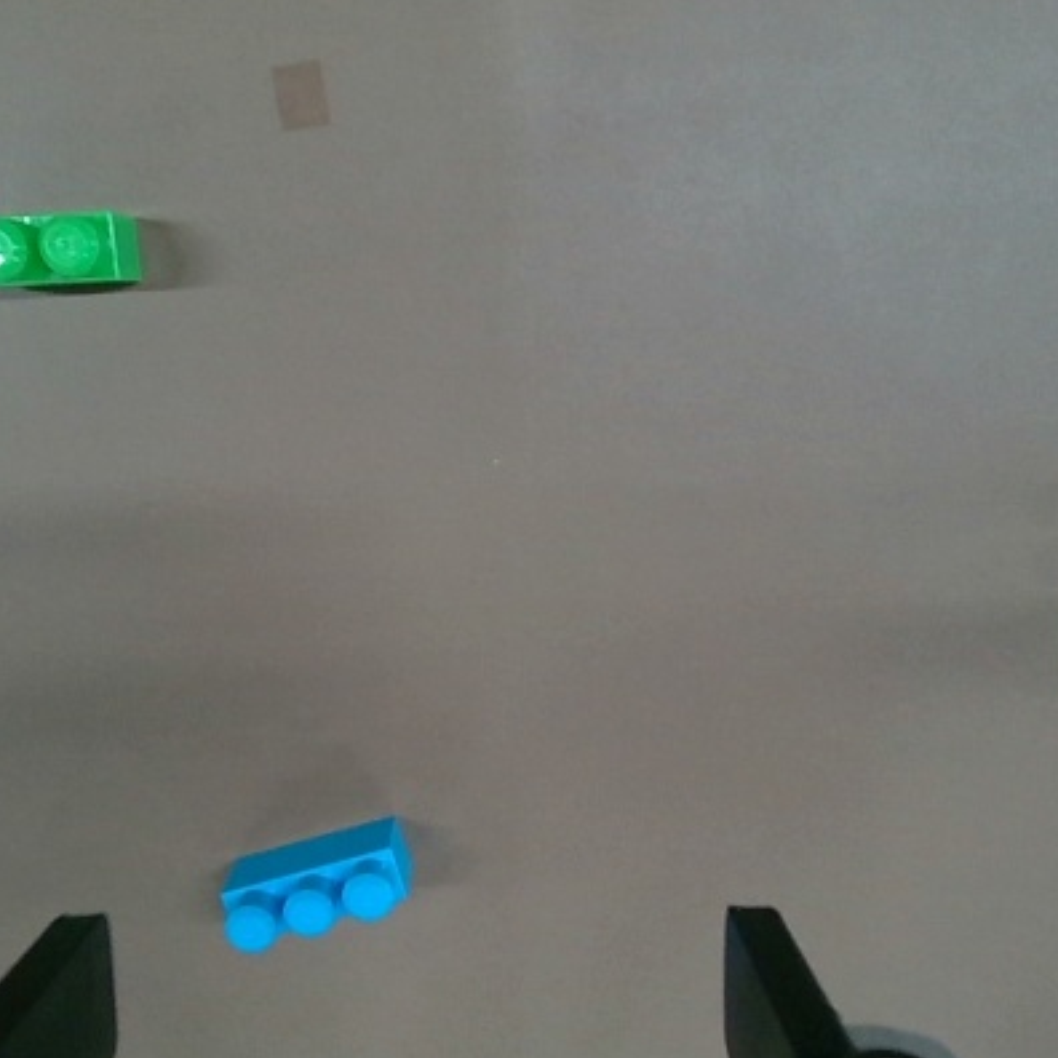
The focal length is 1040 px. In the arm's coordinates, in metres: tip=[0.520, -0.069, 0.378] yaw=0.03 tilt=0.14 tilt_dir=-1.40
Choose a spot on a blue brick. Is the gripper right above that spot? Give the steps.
Blue brick: at (354, 872)
Spot straight below the gripper: (453, 490)
Offset right in the picture ~ -0.058 m
Offset up in the picture ~ -0.197 m
Picture right, in the arm's axes = (cos(yaw), sin(yaw)) = (cos(0.03), sin(0.03)) = (1.000, 0.030)
Picture up, in the arm's axes = (-sin(yaw), cos(yaw)) = (-0.030, 1.000)
Move = offset right * picture right + offset up * picture up = -0.058 * (1.000, 0.030) + (-0.197) * (-0.030, 1.000) = (-0.052, -0.199) m
Goal = tip + move = (0.520, -0.069) + (-0.052, -0.199) = (0.468, -0.268) m
Distance to move = sqrt((-0.052)**2 + (-0.199)**2) = 0.206 m
Lined up (within 0.02 m)? 0.206 >= 0.02, so no
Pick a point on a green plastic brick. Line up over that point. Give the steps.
Green plastic brick: at (38, 252)
Spot straight below the gripper: (453, 490)
Offset right in the picture ~ -0.185 m
Offset up in the picture ~ 0.123 m
Picture right, in the arm's axes = (cos(yaw), sin(yaw)) = (cos(0.03), sin(0.03)) = (1.000, 0.030)
Picture up, in the arm's axes = (-sin(yaw), cos(yaw)) = (-0.030, 1.000)
Move = offset right * picture right + offset up * picture up = -0.185 * (1.000, 0.030) + 0.123 * (-0.030, 1.000) = (-0.189, 0.117) m
Goal = tip + move = (0.520, -0.069) + (-0.189, 0.117) = (0.331, 0.048) m
Distance to move = sqrt((-0.189)**2 + 0.117**2) = 0.222 m
Lined up before moving (within 0.02 m)? 0.222 >= 0.02, so no
